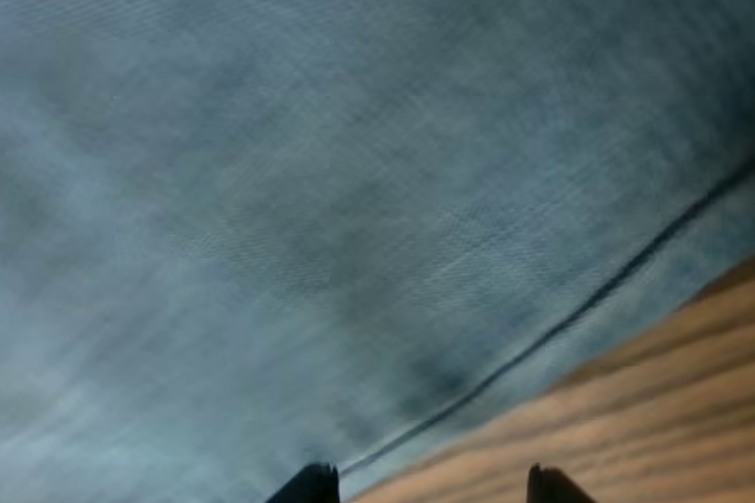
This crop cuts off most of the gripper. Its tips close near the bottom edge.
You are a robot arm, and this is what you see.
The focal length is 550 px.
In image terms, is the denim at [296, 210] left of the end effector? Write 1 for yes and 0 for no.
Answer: 1
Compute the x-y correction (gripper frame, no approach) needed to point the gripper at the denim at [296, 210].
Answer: 2.2 cm to the left and 4.6 cm up
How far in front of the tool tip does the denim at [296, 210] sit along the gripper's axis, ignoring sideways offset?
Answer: 1.3 cm
